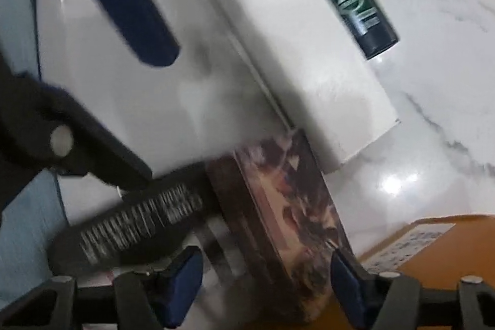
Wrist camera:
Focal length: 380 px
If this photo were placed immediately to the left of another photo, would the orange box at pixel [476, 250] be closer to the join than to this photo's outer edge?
Yes
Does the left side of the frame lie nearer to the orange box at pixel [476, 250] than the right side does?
No
